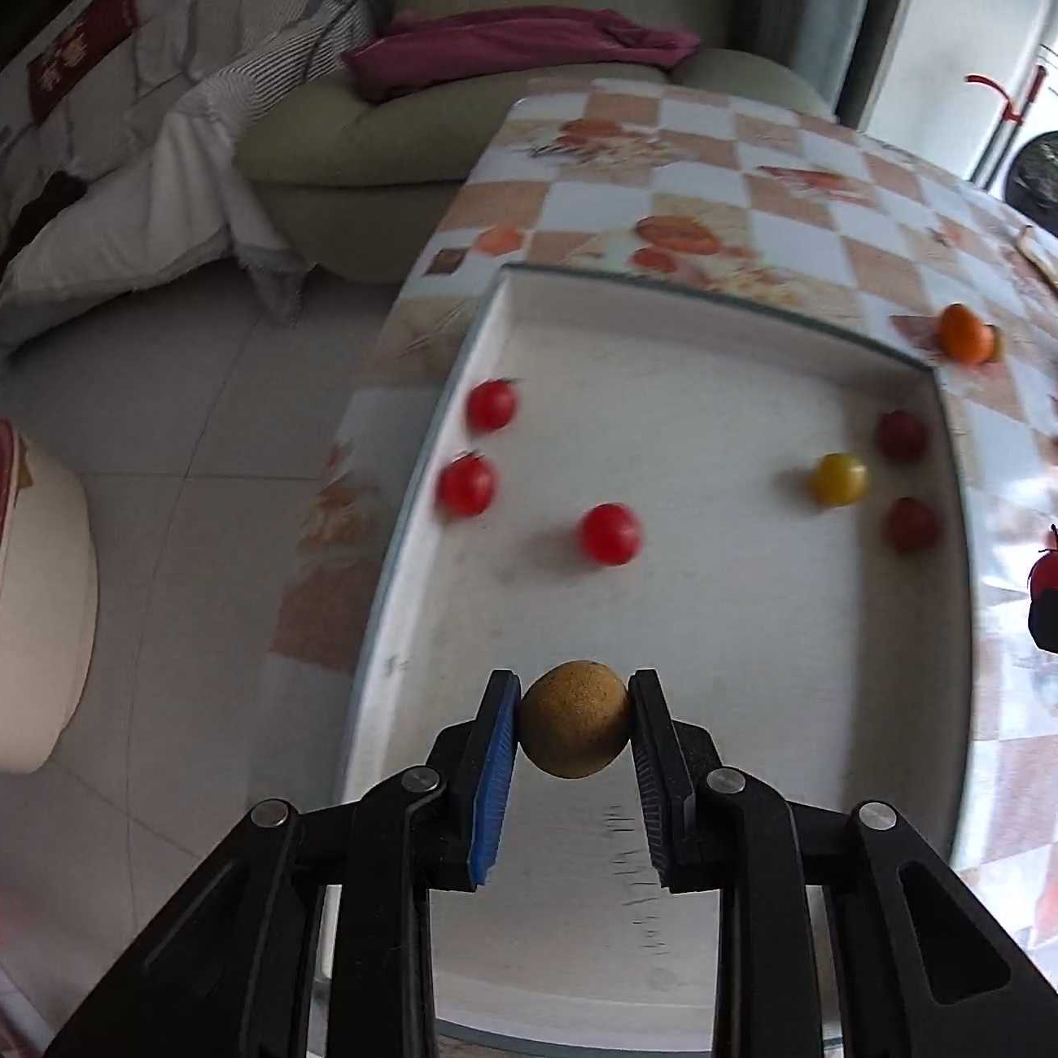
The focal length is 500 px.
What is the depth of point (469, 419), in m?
0.196
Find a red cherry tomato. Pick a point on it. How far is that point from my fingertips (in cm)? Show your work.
Where the fingertips would meet: pixel (573, 685), depth: about 13.1 cm
Red cherry tomato: pixel (608, 531), depth: about 16.9 cm
Forward = object depth - fingertip depth = 16.9 - 13.1 = 3.8 cm
Right of the fingertips: about 1.2 cm
Down from the fingertips: about -4.3 cm
Distance = sqrt(forward^2 + right^2 + down^2) = sqrt(3.8^2 + 1.2^2 + (-4.3)^2) = 5.9 cm
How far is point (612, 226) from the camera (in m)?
0.253
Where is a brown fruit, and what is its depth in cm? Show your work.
Pixel: (576, 718)
Opposite edges: (532, 762), (618, 677)
Size in the image = sqrt((618 - 532)^2 + (762 - 677)^2) = 121 px
Actual size: about 2.8 cm
Depth = focal length * actual size / size in the image = 500 * 2.8 / 121 = 11.6 cm
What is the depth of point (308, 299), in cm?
99.0
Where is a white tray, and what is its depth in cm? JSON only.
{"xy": [820, 652], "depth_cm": 17.3}
